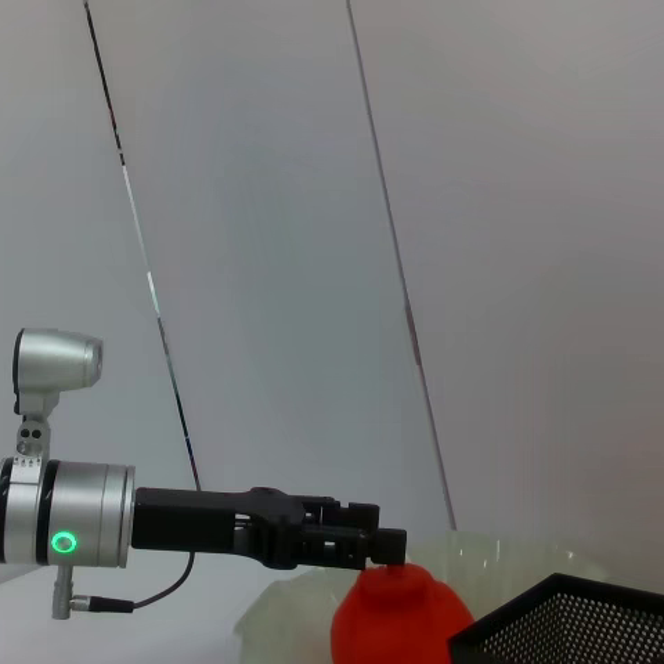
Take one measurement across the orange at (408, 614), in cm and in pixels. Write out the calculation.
Real size ≈ 7.7 cm
Opposite edges: (335, 614), (471, 614)
Apparent size = 471 − 335 = 136 px
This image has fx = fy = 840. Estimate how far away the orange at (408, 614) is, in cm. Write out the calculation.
Distance from the camera = focal length × real size ÷ apparent size = 840 × 7.7 ÷ 136 = 47.6 cm
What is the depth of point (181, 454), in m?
0.98
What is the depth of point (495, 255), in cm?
54.5
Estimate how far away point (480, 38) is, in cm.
51.4
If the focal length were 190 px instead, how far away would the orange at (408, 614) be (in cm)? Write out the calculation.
Distance from the camera = focal length × real size ÷ apparent size = 190 × 7.7 ÷ 136 = 10.8 cm
